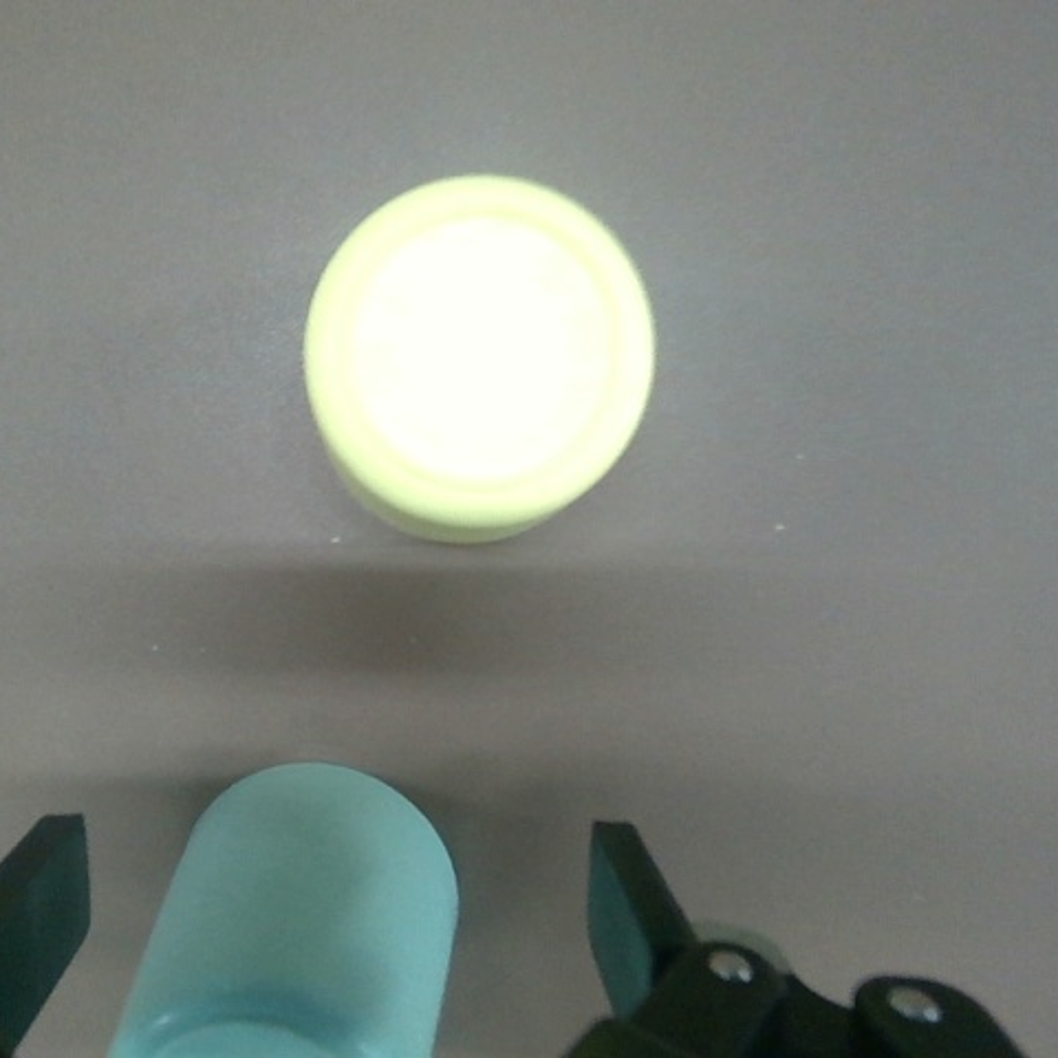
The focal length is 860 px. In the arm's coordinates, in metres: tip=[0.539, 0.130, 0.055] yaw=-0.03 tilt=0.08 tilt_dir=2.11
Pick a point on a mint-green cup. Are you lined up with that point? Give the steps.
Mint-green cup: at (314, 902)
Going straight down, the gripper lands at: (372, 748)
Error right in the picture ≈ -0.008 m
Error up in the picture ≈ -0.013 m
Picture right, in the arm's axes = (cos(yaw), sin(yaw)) = (cos(-0.03), sin(-0.03)) = (1.000, -0.030)
Picture up, in the arm's axes = (-sin(yaw), cos(yaw)) = (0.030, 1.000)
Move = error right · picture right + error up · picture up = -0.008 · (1.000, -0.030) + (-0.013) · (0.030, 1.000) = (-0.008, -0.013) m
New position = tip + move = (0.539, 0.130) + (-0.008, -0.013) = (0.531, 0.117) m
Distance to move = √((-0.008)² + (-0.013)²) = 0.015 m
Lined up (within 0.02 m)? 0.015 < 0.02, so yes
